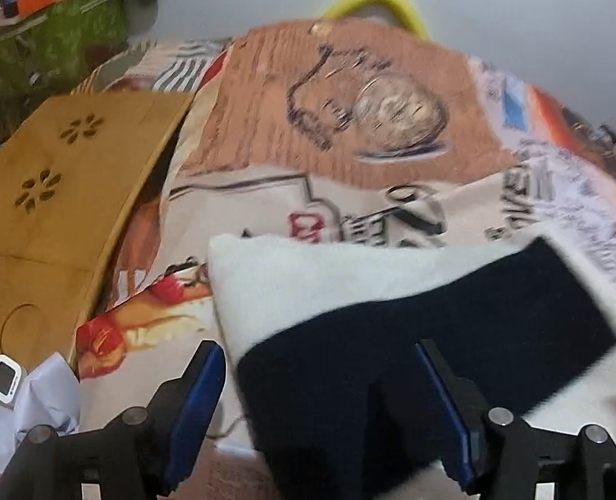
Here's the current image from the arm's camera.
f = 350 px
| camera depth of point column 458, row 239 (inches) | 11.9 |
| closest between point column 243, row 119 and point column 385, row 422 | point column 385, row 422 |
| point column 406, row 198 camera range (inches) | 14.4 |
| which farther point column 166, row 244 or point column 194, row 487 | point column 166, row 244 |
